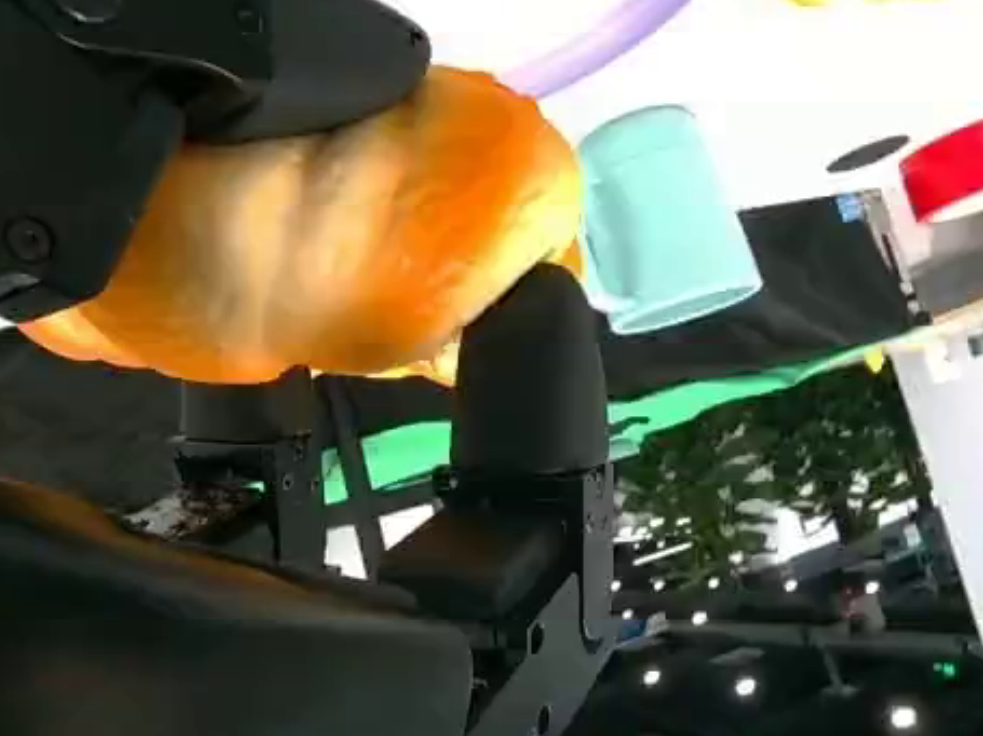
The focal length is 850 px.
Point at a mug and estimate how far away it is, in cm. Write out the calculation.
Pixel: (664, 240)
Opposite edges: (613, 119), (686, 319)
Size in pixels = sqrt((686 - 613)**2 + (319 - 119)**2) = 213 px
True size ~ 10.7 cm
Depth = focal length * true size / size in pixels = 850 * 10.7 / 213 = 42.7 cm
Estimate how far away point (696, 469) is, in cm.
446.4
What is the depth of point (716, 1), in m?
0.324
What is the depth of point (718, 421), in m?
4.315
